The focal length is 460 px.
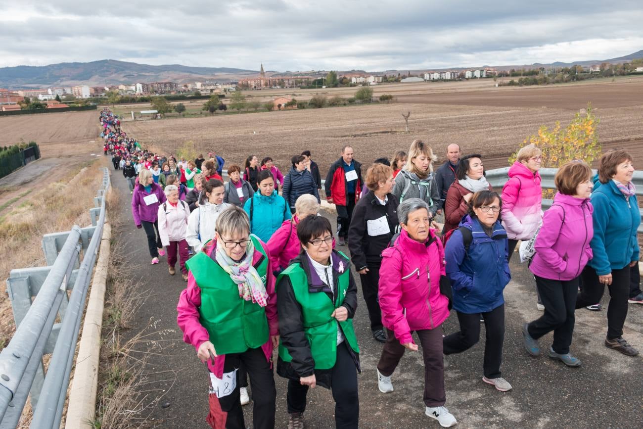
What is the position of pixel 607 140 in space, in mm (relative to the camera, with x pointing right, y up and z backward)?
(15111, 3925, -24203)

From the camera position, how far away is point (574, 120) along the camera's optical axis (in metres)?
8.32

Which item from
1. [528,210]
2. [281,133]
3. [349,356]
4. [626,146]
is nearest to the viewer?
[349,356]

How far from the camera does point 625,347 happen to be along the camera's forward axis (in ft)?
14.0

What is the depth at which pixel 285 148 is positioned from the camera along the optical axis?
115 feet

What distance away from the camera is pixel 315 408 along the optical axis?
3900mm

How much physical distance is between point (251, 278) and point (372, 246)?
197cm

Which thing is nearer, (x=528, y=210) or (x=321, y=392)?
(x=321, y=392)

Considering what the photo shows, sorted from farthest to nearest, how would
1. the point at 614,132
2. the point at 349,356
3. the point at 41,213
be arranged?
1. the point at 614,132
2. the point at 41,213
3. the point at 349,356

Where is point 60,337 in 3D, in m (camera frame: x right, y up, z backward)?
(-1.75, -0.83, -3.07)

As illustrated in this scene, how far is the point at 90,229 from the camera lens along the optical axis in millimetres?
5832

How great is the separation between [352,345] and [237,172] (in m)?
4.70

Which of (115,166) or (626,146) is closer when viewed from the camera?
(626,146)

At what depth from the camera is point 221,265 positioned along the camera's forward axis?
9.90ft

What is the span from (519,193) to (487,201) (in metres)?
1.60

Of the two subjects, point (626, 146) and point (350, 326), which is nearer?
point (350, 326)

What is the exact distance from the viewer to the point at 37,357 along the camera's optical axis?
2516mm

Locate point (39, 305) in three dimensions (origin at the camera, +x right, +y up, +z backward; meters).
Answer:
(-1.63, -0.53, -2.65)

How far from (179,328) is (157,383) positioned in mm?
1261

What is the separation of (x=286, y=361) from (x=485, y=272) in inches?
70.5

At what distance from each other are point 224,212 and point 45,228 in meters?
13.0

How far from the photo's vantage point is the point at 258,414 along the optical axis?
10.4 ft

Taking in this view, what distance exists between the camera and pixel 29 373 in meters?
2.24
